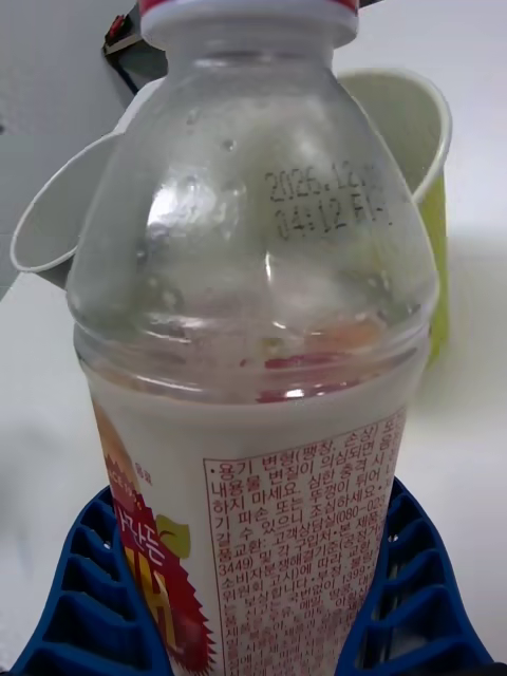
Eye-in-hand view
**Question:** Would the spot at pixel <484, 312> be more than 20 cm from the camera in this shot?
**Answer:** Yes.

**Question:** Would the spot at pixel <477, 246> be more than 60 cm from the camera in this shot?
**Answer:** No.

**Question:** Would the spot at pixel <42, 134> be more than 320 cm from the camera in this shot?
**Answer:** No.

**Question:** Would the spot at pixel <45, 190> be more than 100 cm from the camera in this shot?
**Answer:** No.

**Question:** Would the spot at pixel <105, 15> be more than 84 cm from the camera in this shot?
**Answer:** Yes.

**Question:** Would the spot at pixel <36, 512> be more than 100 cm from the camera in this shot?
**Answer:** No.

